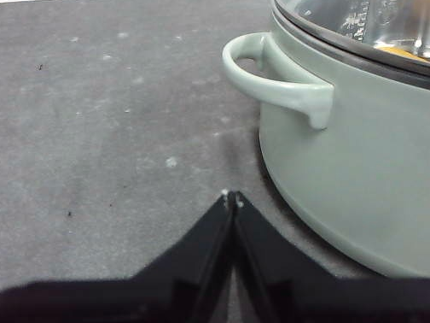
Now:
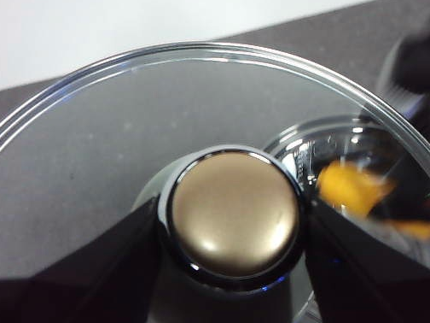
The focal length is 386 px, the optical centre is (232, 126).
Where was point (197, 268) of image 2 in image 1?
moved
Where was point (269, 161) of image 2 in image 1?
moved
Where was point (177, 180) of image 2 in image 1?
moved
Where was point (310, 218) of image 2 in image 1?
on the gripper
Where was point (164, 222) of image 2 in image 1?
on the gripper
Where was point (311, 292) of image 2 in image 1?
on the gripper
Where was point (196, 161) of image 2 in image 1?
moved
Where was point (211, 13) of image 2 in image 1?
out of view
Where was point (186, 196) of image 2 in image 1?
moved
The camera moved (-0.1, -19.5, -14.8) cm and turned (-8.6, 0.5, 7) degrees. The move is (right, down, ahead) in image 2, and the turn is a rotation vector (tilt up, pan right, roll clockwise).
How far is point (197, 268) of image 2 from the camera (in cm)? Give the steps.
In image 1: it moved, so can't triangulate
Depth by eye ≈ 9.4 cm
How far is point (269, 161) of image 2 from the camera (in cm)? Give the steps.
In image 1: it moved, so can't triangulate
Depth by eye ≈ 10.9 cm
